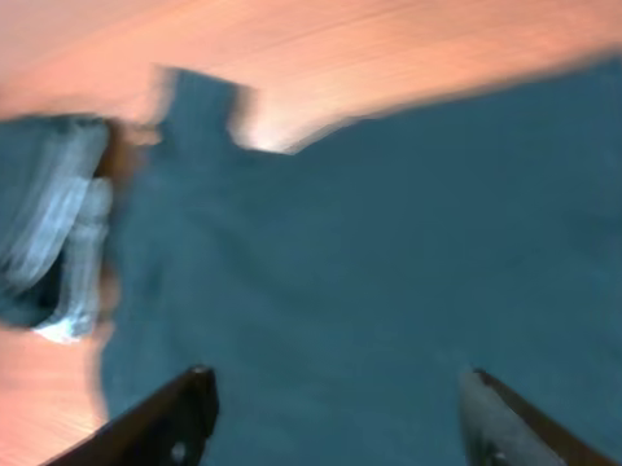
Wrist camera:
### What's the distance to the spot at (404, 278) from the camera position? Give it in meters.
The depth of the spot at (404, 278) is 0.34 meters.

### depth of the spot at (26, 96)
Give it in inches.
The camera sees the spot at (26, 96) at a depth of 26 inches.

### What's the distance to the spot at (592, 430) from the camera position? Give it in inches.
From the lens, the spot at (592, 430) is about 10 inches away.

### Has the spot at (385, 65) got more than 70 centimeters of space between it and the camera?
No

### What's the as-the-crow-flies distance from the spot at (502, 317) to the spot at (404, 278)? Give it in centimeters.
The spot at (404, 278) lies at a distance from the spot at (502, 317) of about 8 centimeters.

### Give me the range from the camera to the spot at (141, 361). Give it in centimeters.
The spot at (141, 361) is at a depth of 48 centimeters.

